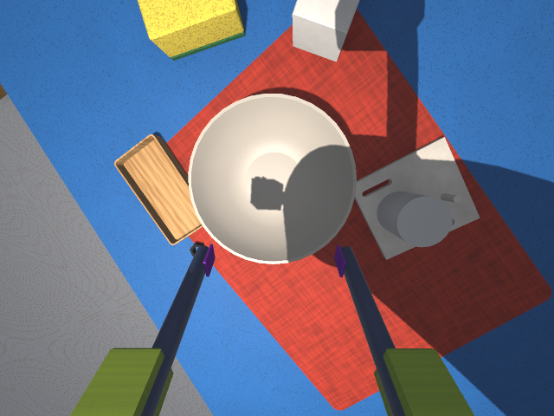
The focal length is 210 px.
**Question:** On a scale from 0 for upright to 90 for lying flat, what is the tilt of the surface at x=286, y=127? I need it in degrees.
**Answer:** 45

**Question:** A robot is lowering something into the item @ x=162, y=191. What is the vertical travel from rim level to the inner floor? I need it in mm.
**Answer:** 12

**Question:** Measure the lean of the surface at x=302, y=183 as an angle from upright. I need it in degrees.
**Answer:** 87

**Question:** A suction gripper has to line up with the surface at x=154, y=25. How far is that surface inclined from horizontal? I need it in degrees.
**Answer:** 0

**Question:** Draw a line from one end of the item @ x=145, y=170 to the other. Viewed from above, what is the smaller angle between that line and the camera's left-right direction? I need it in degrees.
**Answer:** 57

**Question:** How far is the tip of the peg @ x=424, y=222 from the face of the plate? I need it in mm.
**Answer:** 49

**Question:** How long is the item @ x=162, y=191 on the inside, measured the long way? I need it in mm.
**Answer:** 116

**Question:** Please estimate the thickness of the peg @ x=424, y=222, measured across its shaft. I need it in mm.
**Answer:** 47

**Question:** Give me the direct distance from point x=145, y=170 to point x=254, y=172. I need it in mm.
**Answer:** 135

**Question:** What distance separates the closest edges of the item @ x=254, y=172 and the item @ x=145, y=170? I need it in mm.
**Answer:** 21

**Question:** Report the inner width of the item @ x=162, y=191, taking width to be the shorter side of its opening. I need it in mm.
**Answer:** 58

